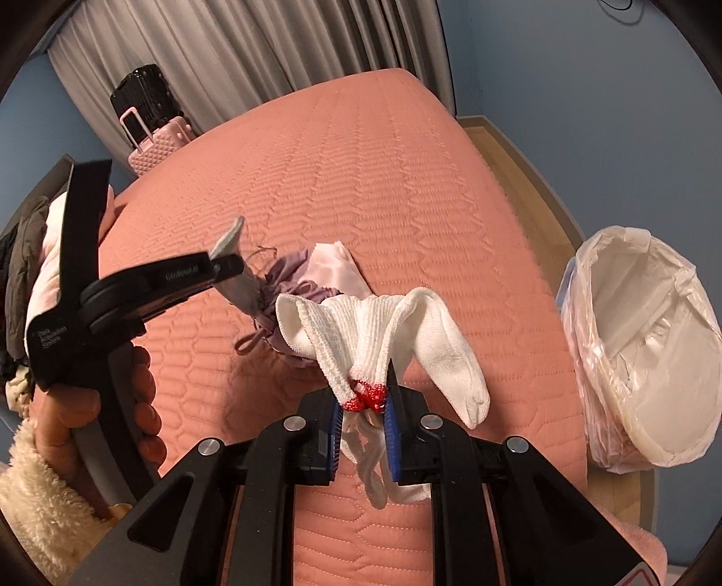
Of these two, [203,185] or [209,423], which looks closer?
[209,423]

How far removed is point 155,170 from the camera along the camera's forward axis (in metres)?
1.018

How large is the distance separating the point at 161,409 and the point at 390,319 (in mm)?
298

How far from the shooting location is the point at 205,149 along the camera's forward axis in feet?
2.556

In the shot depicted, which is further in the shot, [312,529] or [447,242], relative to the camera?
[447,242]

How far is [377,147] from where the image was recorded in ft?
1.318

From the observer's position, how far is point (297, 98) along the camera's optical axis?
0.803 meters

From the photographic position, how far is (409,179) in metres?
0.333

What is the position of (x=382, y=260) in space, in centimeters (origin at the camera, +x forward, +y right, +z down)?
(27.0, 2.2, -4.0)

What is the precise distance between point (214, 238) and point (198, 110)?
1.597 meters

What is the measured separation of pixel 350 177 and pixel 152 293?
0.323 m

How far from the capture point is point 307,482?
0.207 feet

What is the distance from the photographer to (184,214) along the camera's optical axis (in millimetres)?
490

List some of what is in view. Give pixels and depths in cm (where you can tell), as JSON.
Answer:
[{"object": "pink suitcase", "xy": [158, 144], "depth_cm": 114.2}, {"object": "red cuff", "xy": [372, 396], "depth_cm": 10.3}, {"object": "clear bag", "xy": [650, 352]}]

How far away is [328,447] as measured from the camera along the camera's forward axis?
0.071m

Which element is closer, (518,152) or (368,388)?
(368,388)

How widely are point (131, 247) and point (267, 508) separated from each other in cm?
76.5

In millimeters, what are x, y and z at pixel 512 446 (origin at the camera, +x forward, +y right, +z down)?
(62, 43, 41)
